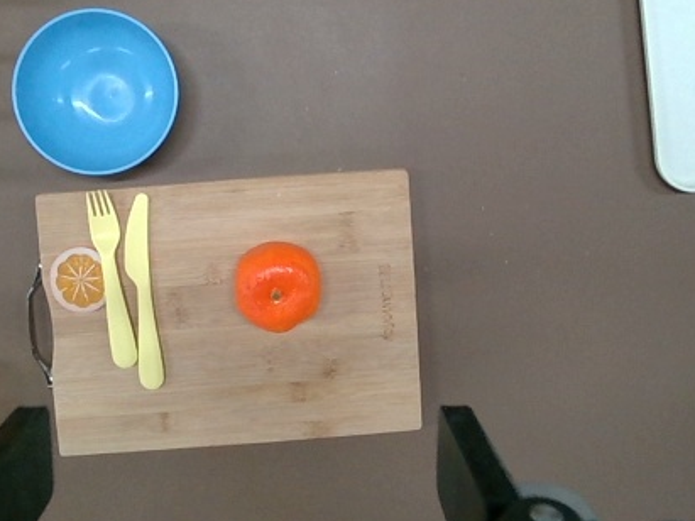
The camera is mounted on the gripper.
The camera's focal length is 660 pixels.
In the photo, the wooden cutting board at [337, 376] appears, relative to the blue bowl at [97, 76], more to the right.
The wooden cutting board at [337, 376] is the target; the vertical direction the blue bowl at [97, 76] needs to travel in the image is down.
